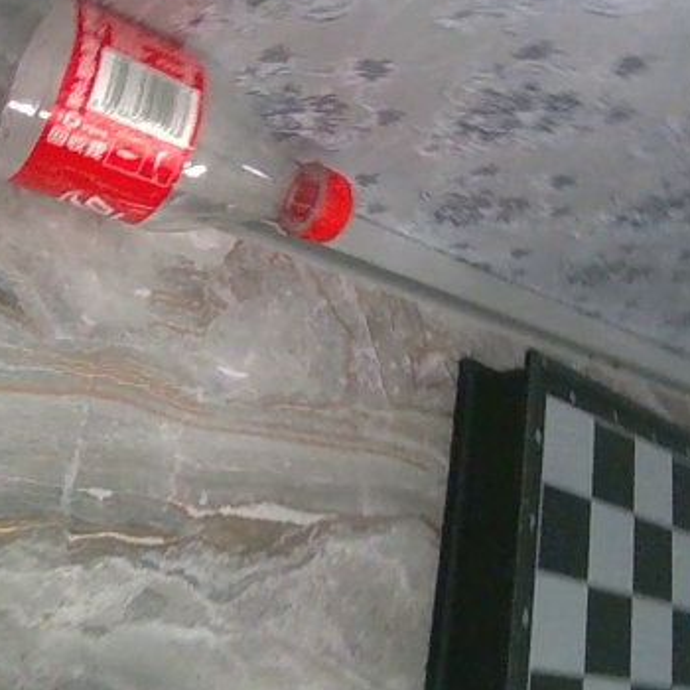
If the red-labelled bottle located at (105, 115) stays put, which way does the checkerboard located at (627, 582) go to reach it, right or left?

Left.

To be placed on the red-labelled bottle located at (105, 115), does the checkerboard located at (627, 582) have to go down or up in the frame?

Up.

The red-labelled bottle located at (105, 115) is fixed in place. Closer to the camera or farther from it: which way does the checkerboard located at (627, 582) have to go to reach it?

Closer.

